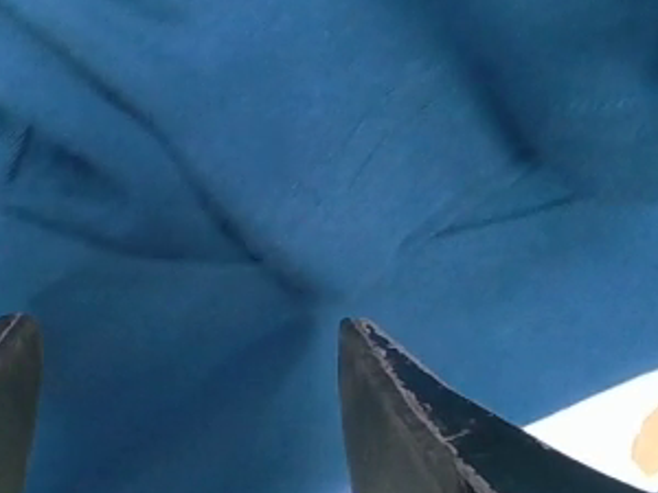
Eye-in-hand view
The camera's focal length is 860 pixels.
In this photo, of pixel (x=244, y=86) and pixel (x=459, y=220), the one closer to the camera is pixel (x=244, y=86).
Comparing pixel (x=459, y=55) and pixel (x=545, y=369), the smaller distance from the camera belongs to pixel (x=459, y=55).
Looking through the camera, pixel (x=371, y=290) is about 6.9 in away.
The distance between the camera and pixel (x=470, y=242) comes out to 7.0 in.
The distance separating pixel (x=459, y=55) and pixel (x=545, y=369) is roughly 2.9 in.
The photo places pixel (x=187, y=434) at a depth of 6.6 in.
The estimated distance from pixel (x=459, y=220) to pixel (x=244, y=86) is 2.1 in.
